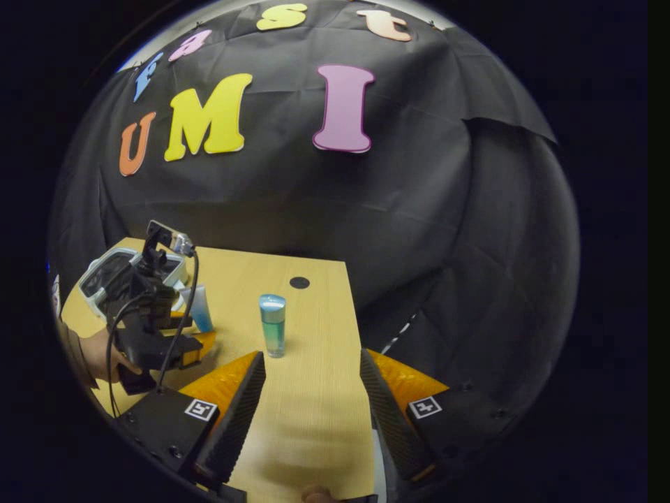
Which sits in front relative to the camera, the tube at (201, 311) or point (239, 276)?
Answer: The tube at (201, 311).
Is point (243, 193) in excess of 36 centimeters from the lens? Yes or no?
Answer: Yes.
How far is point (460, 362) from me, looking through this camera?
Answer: 53.5 centimeters.
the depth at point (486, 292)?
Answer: 51.6 centimeters.
